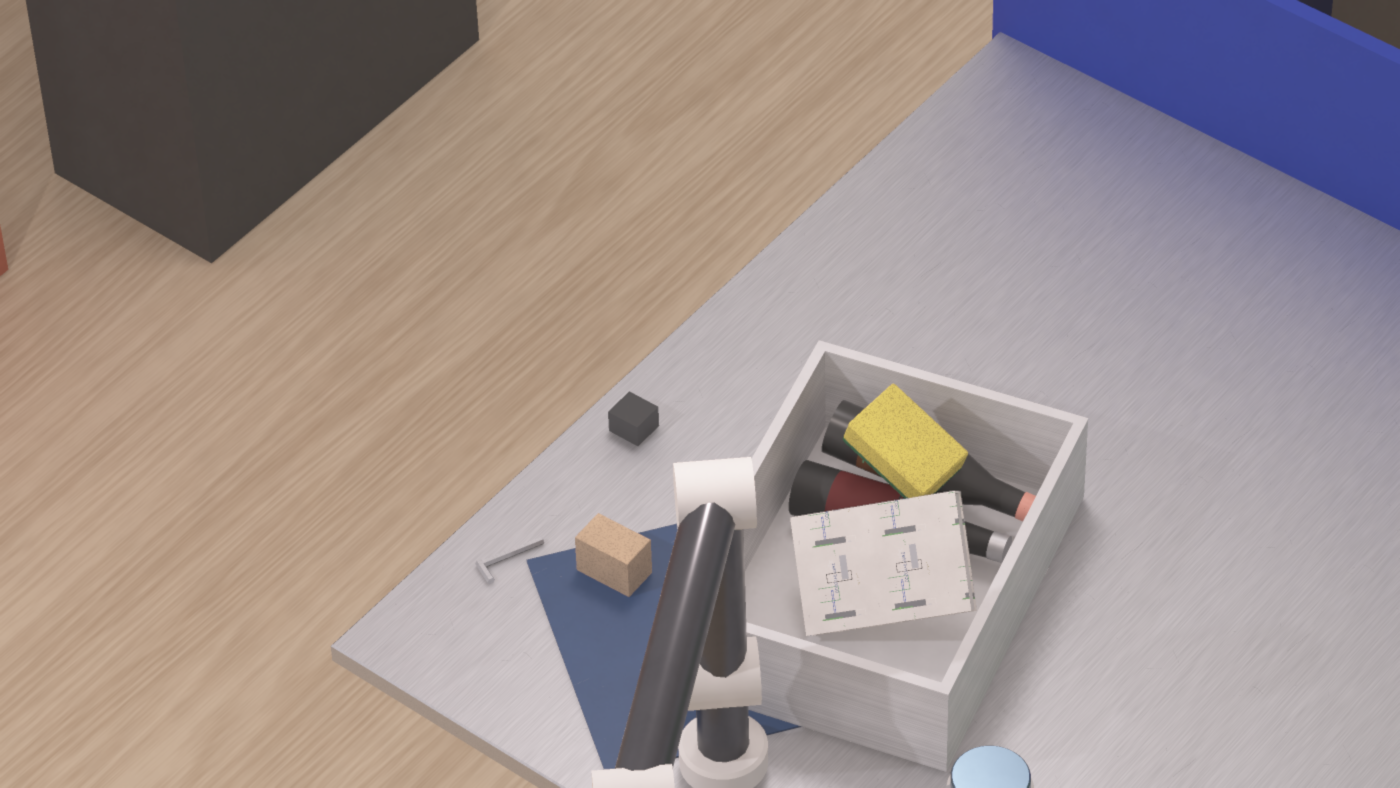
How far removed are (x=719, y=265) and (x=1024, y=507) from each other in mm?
1260

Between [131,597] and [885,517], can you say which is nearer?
[885,517]

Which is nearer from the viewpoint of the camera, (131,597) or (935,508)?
(935,508)

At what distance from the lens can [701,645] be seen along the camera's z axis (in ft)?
14.273

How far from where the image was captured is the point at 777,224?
6.093 m

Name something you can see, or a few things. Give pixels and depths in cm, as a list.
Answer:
- block [633, 418]: 499.6 cm
- box [613, 554]: 483.0 cm

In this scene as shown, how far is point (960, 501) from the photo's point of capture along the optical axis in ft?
15.625

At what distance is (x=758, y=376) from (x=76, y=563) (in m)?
1.065

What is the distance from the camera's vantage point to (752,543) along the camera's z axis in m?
4.872

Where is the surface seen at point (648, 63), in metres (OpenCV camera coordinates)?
(-0.069, -0.443, 6.311)

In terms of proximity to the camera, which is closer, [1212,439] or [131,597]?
[1212,439]

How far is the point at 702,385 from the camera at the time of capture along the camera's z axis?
506.8 centimetres

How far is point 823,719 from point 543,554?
0.380 metres

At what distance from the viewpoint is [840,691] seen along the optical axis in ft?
15.319

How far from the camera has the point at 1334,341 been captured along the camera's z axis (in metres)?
5.092

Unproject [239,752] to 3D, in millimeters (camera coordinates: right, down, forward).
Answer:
(-539, 419, 5506)

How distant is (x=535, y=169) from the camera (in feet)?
20.256

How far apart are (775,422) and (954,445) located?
7.39 inches
